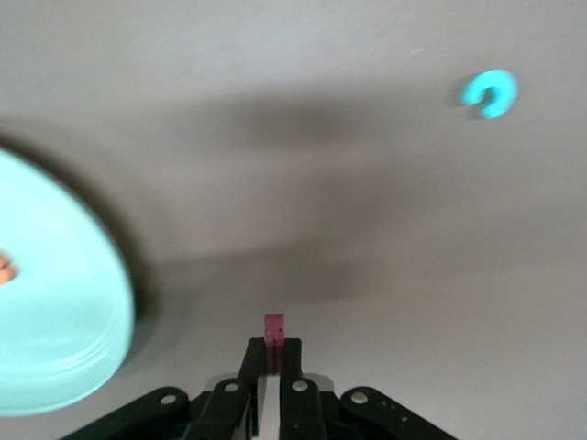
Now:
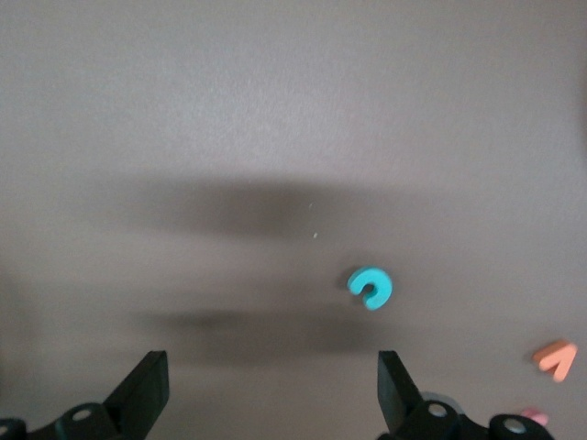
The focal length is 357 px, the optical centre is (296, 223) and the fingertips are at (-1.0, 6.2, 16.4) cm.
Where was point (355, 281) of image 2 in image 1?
[470, 92]
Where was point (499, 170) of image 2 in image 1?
out of view
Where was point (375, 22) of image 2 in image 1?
out of view
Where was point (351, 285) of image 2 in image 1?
[466, 97]
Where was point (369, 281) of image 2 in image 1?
[486, 87]
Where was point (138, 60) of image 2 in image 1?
out of view
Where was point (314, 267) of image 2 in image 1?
[419, 88]
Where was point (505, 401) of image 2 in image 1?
out of view
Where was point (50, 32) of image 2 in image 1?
out of view
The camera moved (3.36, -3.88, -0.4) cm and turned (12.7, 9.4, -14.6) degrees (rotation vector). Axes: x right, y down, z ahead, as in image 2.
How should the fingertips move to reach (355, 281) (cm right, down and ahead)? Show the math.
Same point in image 1: (470, 92)
Lens distortion: small
Corrected for the turn = (470, 92) rotated by (-12.7, -9.4, 14.6) degrees = (412, 216)
Parallax in y = 216 - 281 = -65 px
Pixels from centre = 216 - 223 = -7 px
Depth = (focal length * move down - pixels from centre * move ahead) / parallax = (357 * (-3.88) - (-7) * (-0.4)) / (-65) = (-1385.16 - 2.8) / (-65) = -1387.96 / (-65) = 21.4 cm
Right of the camera = (x - centre x) * depth / focal length = (355 - 296) * 21.4 / 357 = 3.5 cm
Down from the camera = (y - centre y) * depth / focal length = (281 - 223) * 21.4 / 357 = 3.5 cm
Offset = (right, down, depth) - fingertips = (3.5, 3.5, 21.4) - (-1.0, 6.2, 16.4) = (4.5, -2.7, 5.0) cm
Between the fingers? no
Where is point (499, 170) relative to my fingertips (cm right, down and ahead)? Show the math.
Same point in image 1: out of view, so can't triangulate
Depth by eye ≈ 20.9 cm
Right of the camera ≈ 12.0 cm
Down from the camera ≈ -3.2 cm
Offset = (right, down, depth) - fingertips = (12.0, -3.2, 20.9) - (-1.0, 6.2, 16.4) = (13.0, -9.4, 4.5) cm
Between the fingers? no
